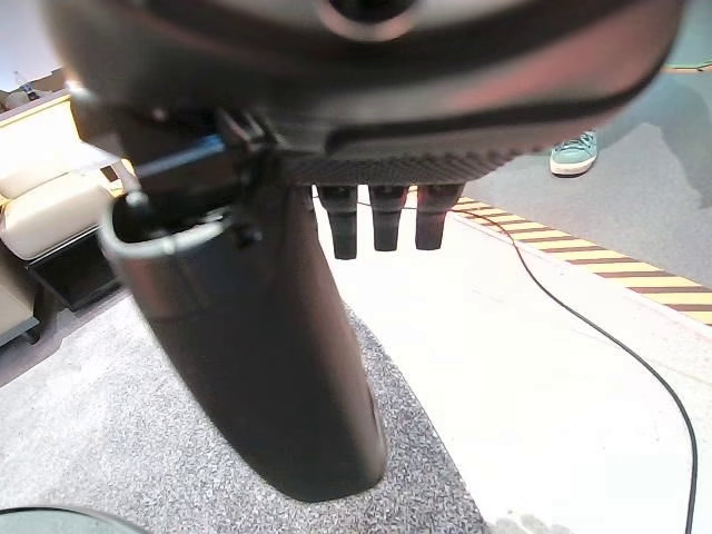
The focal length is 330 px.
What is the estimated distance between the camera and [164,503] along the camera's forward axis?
47.5 cm

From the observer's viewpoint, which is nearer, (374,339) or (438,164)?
(438,164)

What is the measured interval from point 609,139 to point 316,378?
1114 mm

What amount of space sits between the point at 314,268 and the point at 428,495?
0.40 meters

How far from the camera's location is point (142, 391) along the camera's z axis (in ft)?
2.27

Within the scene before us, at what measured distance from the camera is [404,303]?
60.1cm

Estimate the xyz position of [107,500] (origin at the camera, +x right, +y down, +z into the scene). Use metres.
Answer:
(-0.380, 0.341, 0.512)

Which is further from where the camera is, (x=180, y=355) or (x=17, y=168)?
(x=17, y=168)

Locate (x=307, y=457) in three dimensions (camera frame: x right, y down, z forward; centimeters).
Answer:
(-1.0, 3.6, 6.8)

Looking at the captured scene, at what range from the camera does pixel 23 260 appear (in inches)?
39.84

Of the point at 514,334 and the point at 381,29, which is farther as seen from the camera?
the point at 514,334

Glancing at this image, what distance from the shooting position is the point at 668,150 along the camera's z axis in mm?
766

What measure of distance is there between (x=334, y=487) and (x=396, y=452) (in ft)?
1.24

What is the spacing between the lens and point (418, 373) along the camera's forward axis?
1.577ft

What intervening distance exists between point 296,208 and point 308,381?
0.03 meters

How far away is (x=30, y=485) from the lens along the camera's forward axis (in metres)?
0.60

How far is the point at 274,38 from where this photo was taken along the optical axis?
4.0cm
